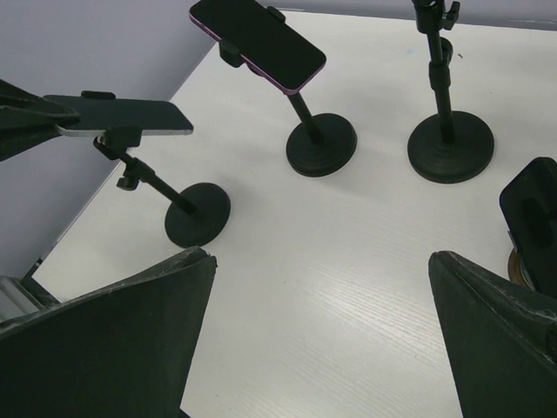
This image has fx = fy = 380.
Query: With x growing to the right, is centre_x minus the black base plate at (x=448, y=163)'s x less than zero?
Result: yes
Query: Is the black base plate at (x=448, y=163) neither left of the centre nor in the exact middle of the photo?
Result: yes
